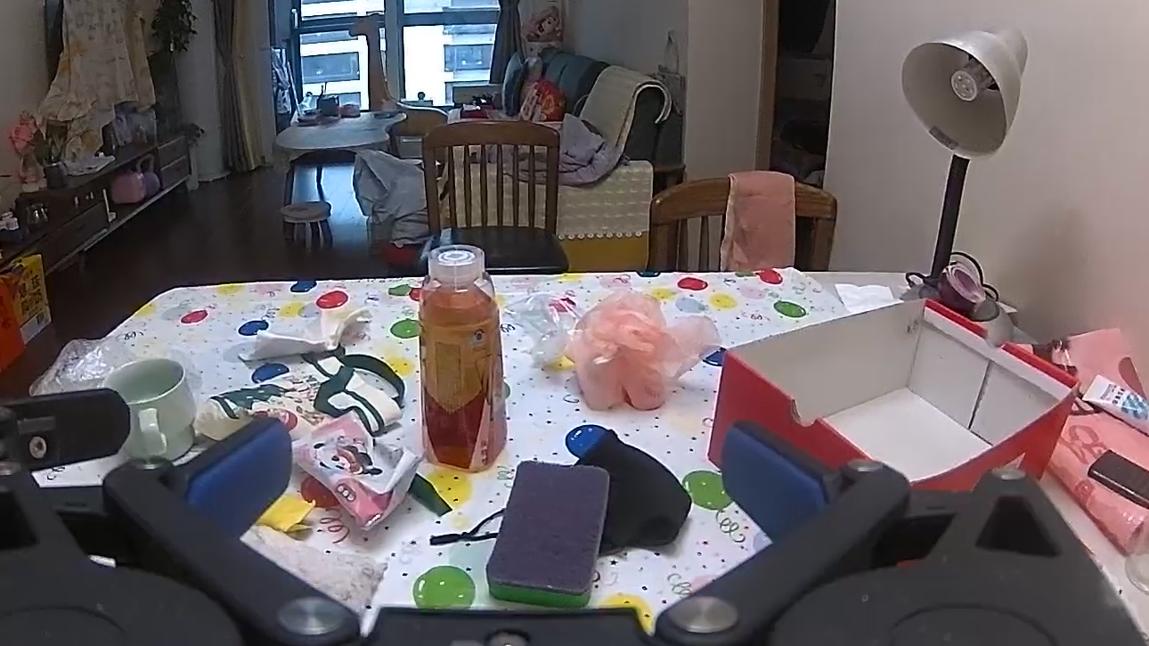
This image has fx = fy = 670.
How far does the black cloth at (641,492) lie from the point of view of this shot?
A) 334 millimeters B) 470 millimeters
B
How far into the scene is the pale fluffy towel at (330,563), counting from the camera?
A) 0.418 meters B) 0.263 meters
A
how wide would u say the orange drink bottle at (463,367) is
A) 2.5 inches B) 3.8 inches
A
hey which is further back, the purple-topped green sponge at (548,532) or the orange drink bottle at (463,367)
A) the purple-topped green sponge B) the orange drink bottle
B
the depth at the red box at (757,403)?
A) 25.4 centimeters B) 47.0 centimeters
B
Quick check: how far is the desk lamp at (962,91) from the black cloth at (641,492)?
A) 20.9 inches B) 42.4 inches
A
